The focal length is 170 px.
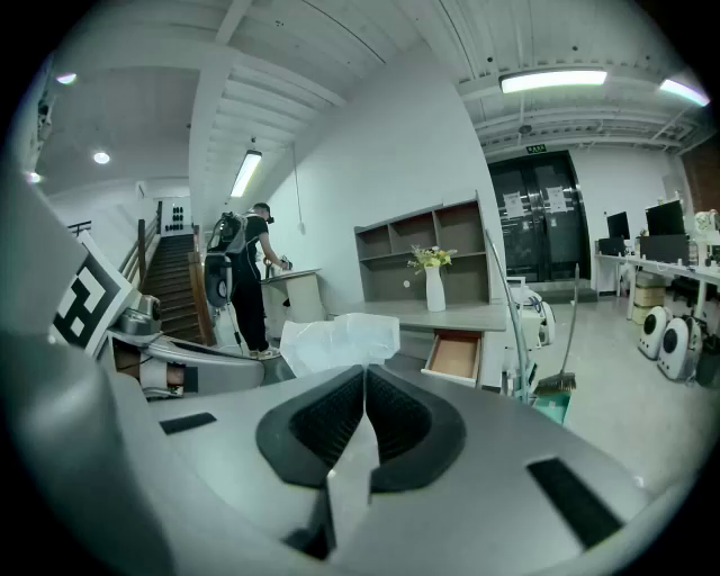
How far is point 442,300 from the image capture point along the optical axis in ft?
2.77

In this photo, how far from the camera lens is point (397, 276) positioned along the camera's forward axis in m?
1.28

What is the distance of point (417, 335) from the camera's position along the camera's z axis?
0.78 m

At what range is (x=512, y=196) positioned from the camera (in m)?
2.34

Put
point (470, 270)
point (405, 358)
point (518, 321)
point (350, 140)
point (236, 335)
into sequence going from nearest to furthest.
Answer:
point (518, 321), point (470, 270), point (405, 358), point (350, 140), point (236, 335)

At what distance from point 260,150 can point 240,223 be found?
1909mm

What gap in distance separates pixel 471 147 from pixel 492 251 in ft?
2.11

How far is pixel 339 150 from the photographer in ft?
4.80

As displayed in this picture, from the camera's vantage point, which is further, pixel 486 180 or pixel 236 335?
pixel 236 335

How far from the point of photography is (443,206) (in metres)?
0.85

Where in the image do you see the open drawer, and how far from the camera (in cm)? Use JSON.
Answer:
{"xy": [455, 356], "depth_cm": 64.9}

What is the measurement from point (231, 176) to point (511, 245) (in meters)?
5.30

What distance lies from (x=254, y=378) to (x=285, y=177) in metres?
3.00

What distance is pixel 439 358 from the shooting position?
0.68 m

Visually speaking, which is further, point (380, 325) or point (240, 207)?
point (240, 207)

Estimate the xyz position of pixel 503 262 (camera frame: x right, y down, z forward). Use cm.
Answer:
(78.1, -12.1, 78.4)

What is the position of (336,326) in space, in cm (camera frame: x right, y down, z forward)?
(-1.9, 3.0, 11.9)

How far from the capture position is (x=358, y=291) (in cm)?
156.7
